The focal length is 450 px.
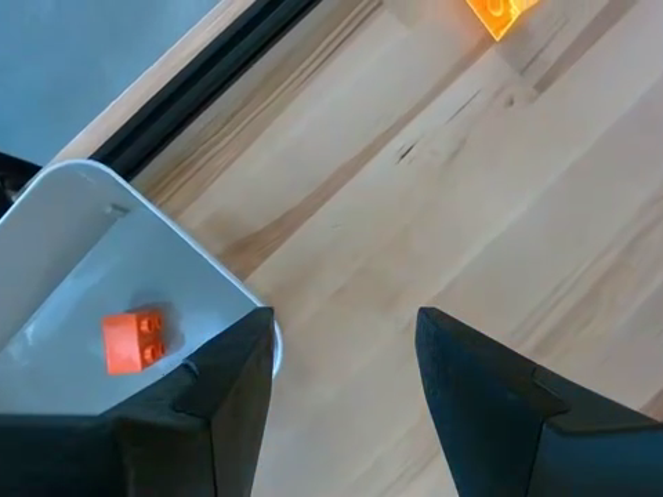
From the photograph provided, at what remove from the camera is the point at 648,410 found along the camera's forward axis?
279 millimetres

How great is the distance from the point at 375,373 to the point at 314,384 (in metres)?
0.038

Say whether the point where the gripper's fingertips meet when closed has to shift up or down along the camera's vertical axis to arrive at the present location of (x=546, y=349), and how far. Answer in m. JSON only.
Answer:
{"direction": "down", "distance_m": 0.042}

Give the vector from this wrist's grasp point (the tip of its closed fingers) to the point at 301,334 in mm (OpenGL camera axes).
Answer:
(-24, -33, -165)

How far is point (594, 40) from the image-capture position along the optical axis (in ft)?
0.951

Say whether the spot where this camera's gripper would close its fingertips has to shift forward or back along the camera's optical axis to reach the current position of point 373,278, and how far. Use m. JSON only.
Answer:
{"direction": "forward", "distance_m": 0.168}

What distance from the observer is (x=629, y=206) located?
0.935ft

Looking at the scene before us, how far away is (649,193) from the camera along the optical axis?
28.6 cm

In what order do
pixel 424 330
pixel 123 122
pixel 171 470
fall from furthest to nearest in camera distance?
pixel 123 122 > pixel 424 330 > pixel 171 470

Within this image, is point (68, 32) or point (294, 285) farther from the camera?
point (68, 32)

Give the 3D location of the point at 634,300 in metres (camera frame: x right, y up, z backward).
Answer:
(0.187, -0.032, -0.282)

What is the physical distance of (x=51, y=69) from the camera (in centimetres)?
100.6

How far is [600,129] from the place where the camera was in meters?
0.287

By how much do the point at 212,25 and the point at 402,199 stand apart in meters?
0.159

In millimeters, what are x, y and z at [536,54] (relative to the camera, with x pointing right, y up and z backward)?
(129, 123, -288)

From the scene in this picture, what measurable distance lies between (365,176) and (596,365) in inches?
7.22

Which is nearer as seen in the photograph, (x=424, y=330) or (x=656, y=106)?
(x=424, y=330)

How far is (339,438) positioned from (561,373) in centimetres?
14.2

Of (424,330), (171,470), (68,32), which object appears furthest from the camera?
(68,32)

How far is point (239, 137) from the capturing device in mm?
280

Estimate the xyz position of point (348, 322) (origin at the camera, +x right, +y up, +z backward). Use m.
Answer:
(0.010, -0.045, -0.276)

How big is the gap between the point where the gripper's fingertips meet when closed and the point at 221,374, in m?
0.046

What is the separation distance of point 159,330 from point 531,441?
0.244 metres

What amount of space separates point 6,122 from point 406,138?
108.7 centimetres

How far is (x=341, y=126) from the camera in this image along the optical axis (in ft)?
0.927

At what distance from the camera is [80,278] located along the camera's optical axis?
27.0 cm

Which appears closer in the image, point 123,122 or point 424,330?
point 424,330
